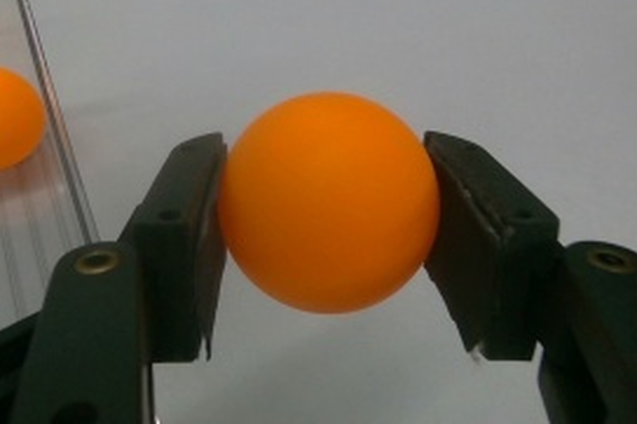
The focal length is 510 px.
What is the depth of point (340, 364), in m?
0.18
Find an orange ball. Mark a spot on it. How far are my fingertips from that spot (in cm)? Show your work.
Where the fingertips would meet: at (317, 176), depth ≈ 11.4 cm
Orange ball: at (326, 186), depth ≈ 6.7 cm
Forward = object depth − fingertip depth = 6.7 − 11.4 = -4.7 cm
Right of the fingertips ≈ -0.3 cm
Down from the fingertips ≈ -0.2 cm
Straight-line distance = √(forward² + right² + down²) = √((-4.7)² + (-0.3)² + (-0.2)²) = 4.7 cm
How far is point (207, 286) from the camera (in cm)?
8.0
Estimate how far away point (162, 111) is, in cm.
24.1
